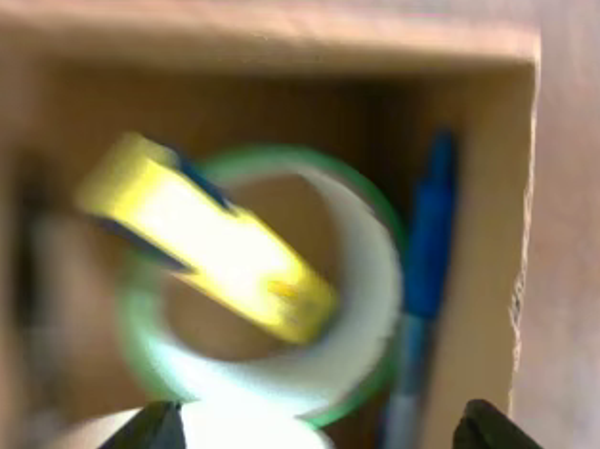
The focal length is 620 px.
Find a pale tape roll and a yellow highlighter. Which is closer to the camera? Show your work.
Pale tape roll: at (310, 383), depth ≈ 21.2 cm
Yellow highlighter: at (144, 192), depth ≈ 15.2 cm
Depths: 15.2 < 21.2
Closer: yellow highlighter
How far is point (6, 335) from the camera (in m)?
0.209
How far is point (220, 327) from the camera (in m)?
0.233
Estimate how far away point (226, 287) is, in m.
0.183
